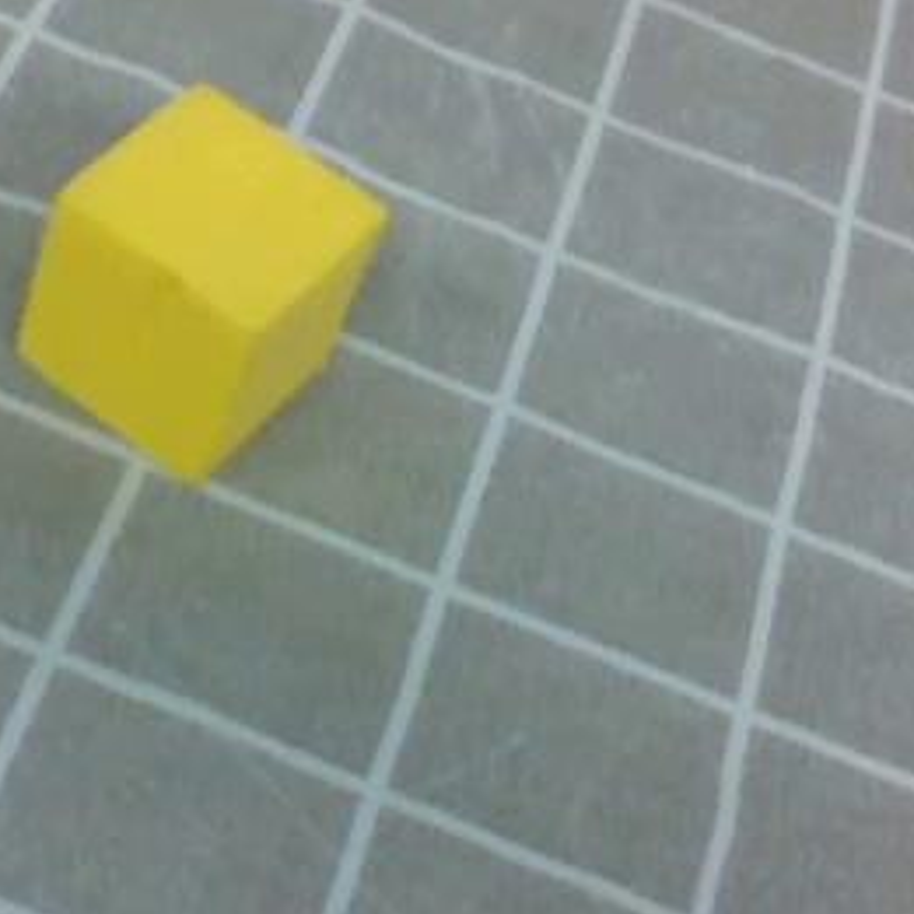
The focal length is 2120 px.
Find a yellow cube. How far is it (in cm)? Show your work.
Pixel: (204, 278)
Opposite edges: (92, 416), (292, 141)
Span in pixels = sqrt((292 - 92)^2 + (416 - 141)^2) = 340 px
Actual span ≈ 4.9 cm
Depth = focal length * actual span / span in pixels = 2120 * 4.9 / 340 = 30.6 cm
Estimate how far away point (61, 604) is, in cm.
29.7
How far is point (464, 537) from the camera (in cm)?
32.1
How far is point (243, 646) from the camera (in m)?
0.300
